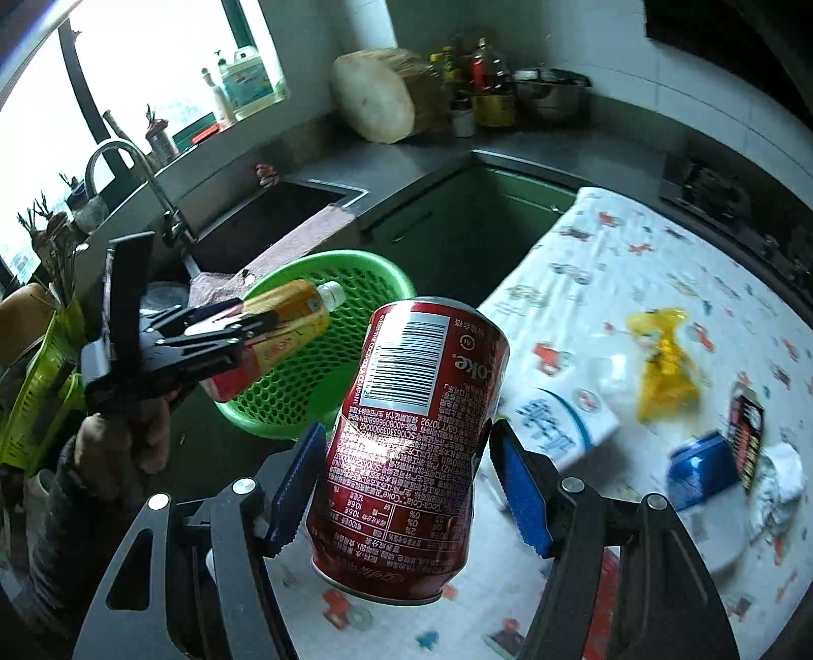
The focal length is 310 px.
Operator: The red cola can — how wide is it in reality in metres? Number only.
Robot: 0.050
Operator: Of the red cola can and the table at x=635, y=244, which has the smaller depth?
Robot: red cola can
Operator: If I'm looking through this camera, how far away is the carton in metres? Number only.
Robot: 0.196
